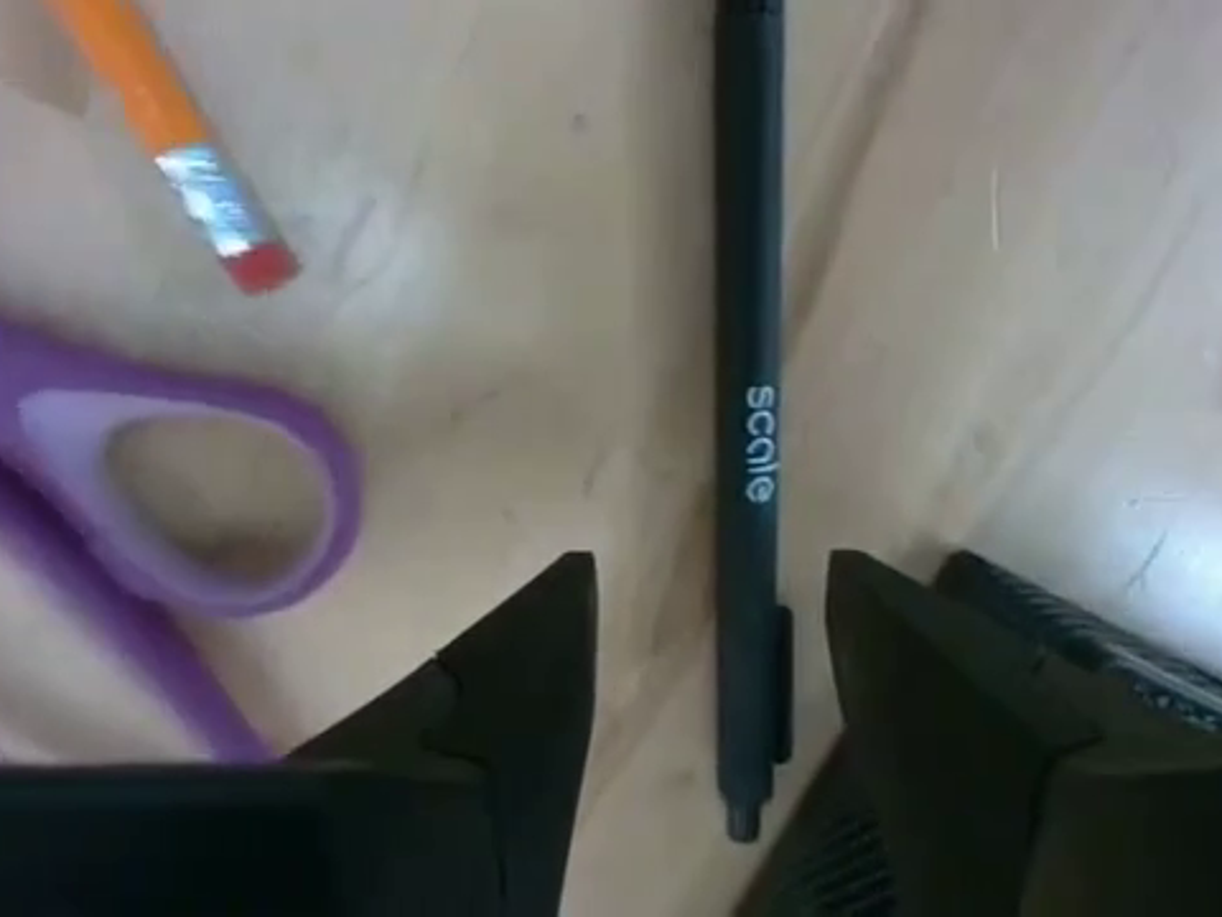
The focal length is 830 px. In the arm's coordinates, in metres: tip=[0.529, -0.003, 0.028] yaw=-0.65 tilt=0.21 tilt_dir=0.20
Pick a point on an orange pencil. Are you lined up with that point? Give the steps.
Orange pencil: at (174, 136)
Where the gripper would land: (688, 537)
Offset right in the image ≈ -0.071 m
Offset up in the image ≈ 0.060 m
Image right, in the arm's axes = (cos(yaw), sin(yaw)) = (cos(-0.65), sin(-0.65)) = (0.796, -0.605)
Image up, in the arm's axes = (-sin(yaw), cos(yaw)) = (0.605, 0.796)
Move = offset right · image right + offset up · image up = -0.071 · (0.796, -0.605) + 0.060 · (0.605, 0.796) = (-0.020, 0.091) m
New position = tip + move = (0.529, -0.003) + (-0.020, 0.091) = (0.509, 0.088) m
Distance to move = √((-0.020)² + 0.091²) = 0.093 m
Lined up (within 0.02 m)? 0.093 ≥ 0.02, so no
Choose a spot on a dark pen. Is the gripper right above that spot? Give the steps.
Dark pen: at (749, 419)
Where the gripper would land: (688, 537)
Offset right in the image ≈ 0.008 m
Offset up in the image ≈ 0.021 m
Image right, in the arm's axes = (cos(yaw), sin(yaw)) = (cos(-0.65), sin(-0.65)) = (0.796, -0.605)
Image up, in the arm's axes = (-sin(yaw), cos(yaw)) = (0.605, 0.796)
Move = offset right · image right + offset up · image up = 0.008 · (0.796, -0.605) + 0.021 · (0.605, 0.796) = (0.019, 0.012) m
New position = tip + move = (0.529, -0.003) + (0.019, 0.012) = (0.548, 0.009) m
Distance to move = √(0.019² + 0.012²) = 0.022 m
Lined up (within 0.02 m)? 0.022 ≥ 0.02, so no
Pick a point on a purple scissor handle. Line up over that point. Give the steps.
Purple scissor handle: at (82, 520)
Where the gripper would land: (688, 537)
Offset right in the image ≈ -0.088 m
Offset up in the image ≈ 0.008 m
Image right, in the arm's axes = (cos(yaw), sin(yaw)) = (cos(-0.65), sin(-0.65)) = (0.796, -0.605)
Image up, in the arm's axes = (-sin(yaw), cos(yaw)) = (0.605, 0.796)
Move = offset right · image right + offset up · image up = -0.088 · (0.796, -0.605) + 0.008 · (0.605, 0.796) = (-0.065, 0.060) m
New position = tip + move = (0.529, -0.003) + (-0.065, 0.060) = (0.464, 0.057) m
Distance to move = √((-0.065)² + 0.060²) = 0.088 m
Lined up before moving (within 0.02 m)? 0.088 ≥ 0.02, so no
